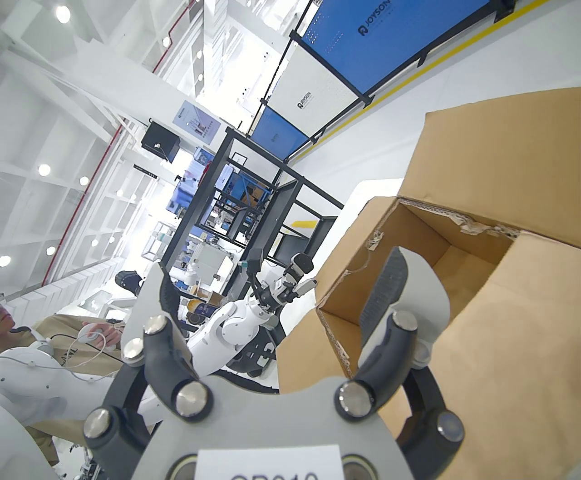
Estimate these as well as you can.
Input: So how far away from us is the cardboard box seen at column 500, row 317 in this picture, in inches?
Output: 7 inches
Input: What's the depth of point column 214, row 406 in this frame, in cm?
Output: 6 centimetres
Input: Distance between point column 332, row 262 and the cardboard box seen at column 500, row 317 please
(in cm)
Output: 27 centimetres
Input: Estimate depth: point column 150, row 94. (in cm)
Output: 297 centimetres
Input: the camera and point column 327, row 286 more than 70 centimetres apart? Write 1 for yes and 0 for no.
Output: 0
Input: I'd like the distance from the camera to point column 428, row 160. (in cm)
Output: 28 centimetres
